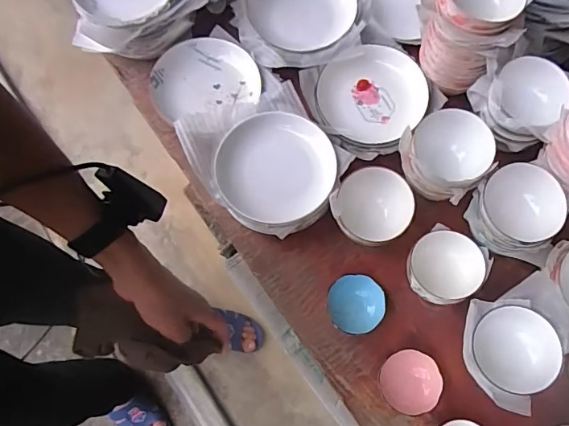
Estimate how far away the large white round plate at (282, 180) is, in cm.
74.3
